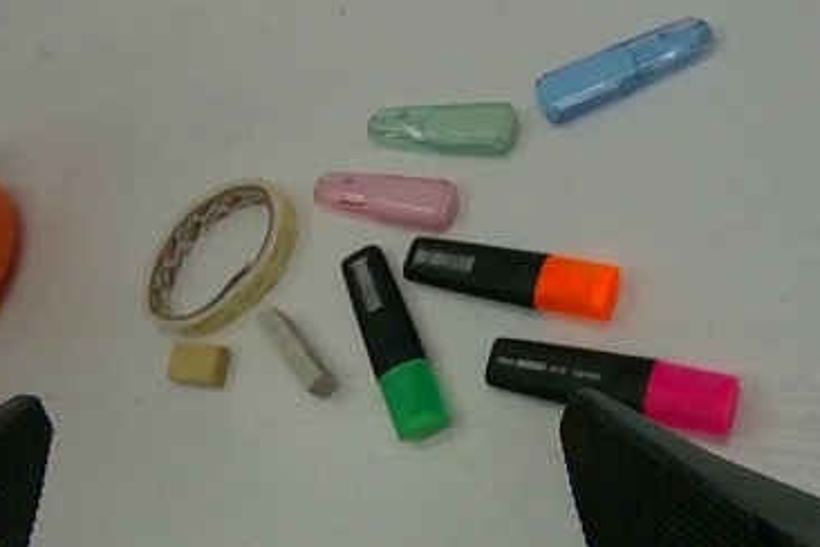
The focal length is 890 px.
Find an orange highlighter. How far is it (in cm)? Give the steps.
Pixel: (527, 279)
Endpoints: (407, 259), (617, 294)
Size in pixels = √((617 - 407)² + (294 - 259)²) = 213 px
Real size ≈ 10.4 cm
Depth = focal length × real size / size in pixels = 890 × 10.4 / 213 = 43.5 cm
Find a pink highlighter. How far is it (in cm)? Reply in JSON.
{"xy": [402, 200], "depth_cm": 45.9}
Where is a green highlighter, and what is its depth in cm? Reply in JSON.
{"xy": [402, 368], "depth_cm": 42.0}
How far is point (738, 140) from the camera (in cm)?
39.6
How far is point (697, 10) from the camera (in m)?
0.429
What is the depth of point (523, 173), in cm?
44.4
